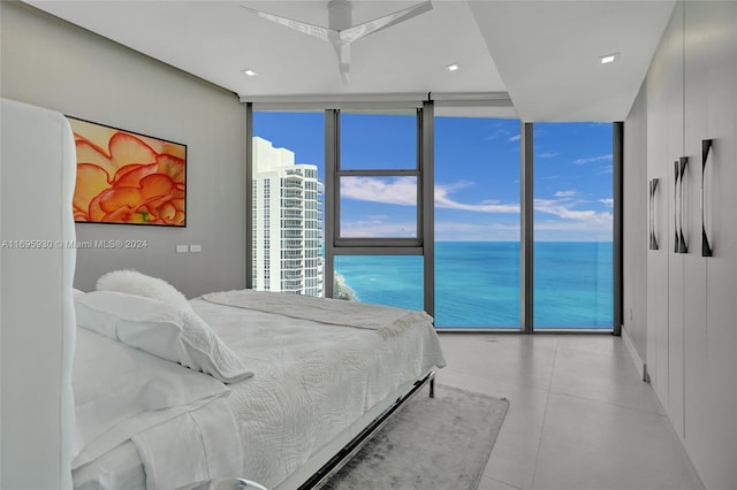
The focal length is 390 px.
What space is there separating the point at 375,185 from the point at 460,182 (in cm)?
106

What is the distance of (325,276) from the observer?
4.57 m

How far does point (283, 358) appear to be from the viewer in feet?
5.24

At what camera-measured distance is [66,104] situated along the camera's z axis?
2.95m

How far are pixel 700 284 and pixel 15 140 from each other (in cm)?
227

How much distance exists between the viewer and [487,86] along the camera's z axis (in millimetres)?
4051

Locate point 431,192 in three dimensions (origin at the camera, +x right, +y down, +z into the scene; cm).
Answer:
(72, -60, 443)

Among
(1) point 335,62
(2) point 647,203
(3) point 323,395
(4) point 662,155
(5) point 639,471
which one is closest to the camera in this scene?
(3) point 323,395

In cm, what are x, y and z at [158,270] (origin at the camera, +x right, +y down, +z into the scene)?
(-196, 24, 359)

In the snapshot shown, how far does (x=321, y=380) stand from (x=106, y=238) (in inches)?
104

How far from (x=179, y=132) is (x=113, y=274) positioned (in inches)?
94.8

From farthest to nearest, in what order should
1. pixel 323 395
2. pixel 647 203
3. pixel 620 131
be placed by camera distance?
pixel 620 131 → pixel 647 203 → pixel 323 395

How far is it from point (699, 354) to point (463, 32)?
2.58 meters

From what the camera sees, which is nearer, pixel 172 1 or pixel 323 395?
pixel 323 395

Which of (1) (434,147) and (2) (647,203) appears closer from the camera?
(2) (647,203)

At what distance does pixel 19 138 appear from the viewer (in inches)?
21.9

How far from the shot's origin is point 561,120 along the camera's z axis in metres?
4.05

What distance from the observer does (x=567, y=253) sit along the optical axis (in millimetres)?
4562

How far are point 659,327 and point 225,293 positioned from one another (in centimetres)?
305

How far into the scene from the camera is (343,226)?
460 cm

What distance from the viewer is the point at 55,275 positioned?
0.61 metres

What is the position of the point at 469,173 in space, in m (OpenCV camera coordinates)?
(1.24, -0.89, 4.75)

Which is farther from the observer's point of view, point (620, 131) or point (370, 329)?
point (620, 131)
